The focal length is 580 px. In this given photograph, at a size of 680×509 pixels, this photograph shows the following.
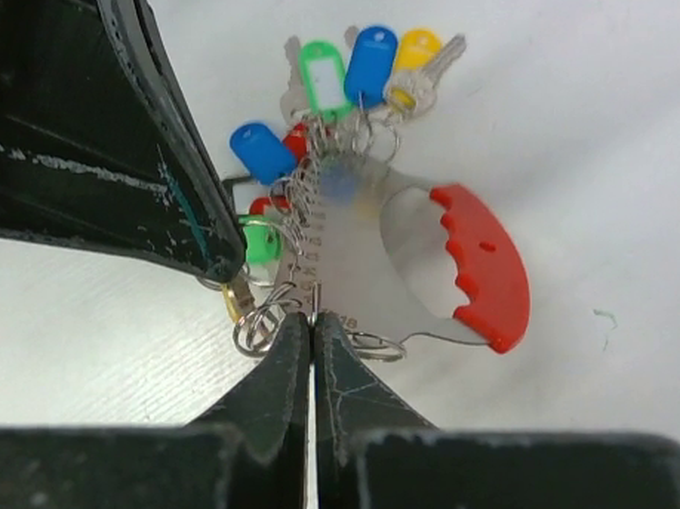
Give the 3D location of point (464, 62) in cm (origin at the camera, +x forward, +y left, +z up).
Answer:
(29.3, -6.2, 9.6)

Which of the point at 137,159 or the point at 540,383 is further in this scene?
the point at 540,383

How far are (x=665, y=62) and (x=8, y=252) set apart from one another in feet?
1.13

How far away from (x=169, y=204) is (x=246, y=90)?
6.61 inches

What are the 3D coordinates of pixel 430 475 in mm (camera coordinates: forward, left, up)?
(33, -5, -13)

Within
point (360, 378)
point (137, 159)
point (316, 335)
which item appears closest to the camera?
point (360, 378)

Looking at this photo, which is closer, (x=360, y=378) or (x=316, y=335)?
(x=360, y=378)

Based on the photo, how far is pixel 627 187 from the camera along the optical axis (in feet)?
0.87

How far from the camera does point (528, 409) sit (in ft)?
0.80

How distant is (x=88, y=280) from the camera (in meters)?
0.29

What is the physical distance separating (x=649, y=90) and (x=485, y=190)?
3.57 inches

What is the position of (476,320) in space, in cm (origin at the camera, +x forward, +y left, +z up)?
(17.6, -4.1, -2.0)

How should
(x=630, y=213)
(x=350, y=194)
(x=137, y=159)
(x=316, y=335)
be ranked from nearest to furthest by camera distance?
(x=316, y=335) < (x=137, y=159) < (x=350, y=194) < (x=630, y=213)

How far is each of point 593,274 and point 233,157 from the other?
0.18 m

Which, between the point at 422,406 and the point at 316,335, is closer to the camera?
the point at 316,335

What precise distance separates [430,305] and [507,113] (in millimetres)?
102

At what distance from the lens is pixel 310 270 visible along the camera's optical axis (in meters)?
0.19

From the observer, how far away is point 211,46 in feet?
1.04

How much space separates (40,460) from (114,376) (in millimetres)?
263

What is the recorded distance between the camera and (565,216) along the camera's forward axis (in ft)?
0.87

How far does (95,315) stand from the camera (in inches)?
11.20

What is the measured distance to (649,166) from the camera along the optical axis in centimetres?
26.5

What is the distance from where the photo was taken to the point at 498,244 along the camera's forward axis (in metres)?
0.22
